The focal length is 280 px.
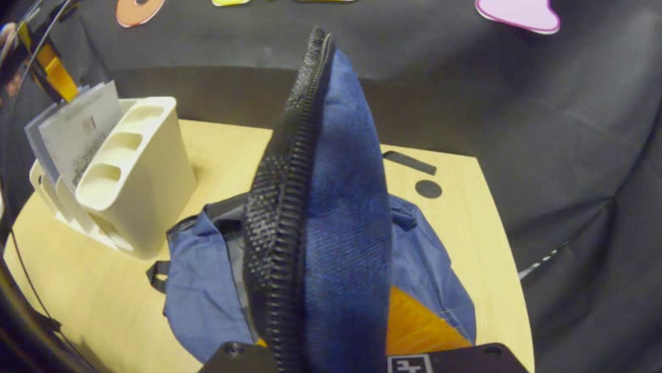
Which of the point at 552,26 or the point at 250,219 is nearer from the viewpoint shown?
the point at 250,219

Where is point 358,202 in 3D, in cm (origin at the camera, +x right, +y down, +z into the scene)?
(0.7, 0.5, 7.2)

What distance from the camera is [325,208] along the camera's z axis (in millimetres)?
67

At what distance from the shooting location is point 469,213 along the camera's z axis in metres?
0.483

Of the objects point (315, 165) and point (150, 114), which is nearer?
point (315, 165)

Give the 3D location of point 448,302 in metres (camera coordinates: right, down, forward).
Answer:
(0.142, 0.164, 0.293)

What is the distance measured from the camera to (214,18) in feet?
1.690

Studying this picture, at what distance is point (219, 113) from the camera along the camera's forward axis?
0.698m

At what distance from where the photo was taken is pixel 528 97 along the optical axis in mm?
459

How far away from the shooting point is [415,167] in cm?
59.0

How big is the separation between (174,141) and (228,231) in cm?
21.3

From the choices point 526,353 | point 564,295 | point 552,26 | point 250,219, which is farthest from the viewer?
point 564,295

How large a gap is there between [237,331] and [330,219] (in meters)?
0.290

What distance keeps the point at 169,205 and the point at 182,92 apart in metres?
0.438

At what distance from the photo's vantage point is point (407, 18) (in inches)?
16.95

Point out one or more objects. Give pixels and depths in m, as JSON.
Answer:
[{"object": "bookshelf", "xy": [139, 177], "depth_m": 0.338}]

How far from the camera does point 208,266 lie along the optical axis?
0.331 meters

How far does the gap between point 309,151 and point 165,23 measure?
32.65 inches
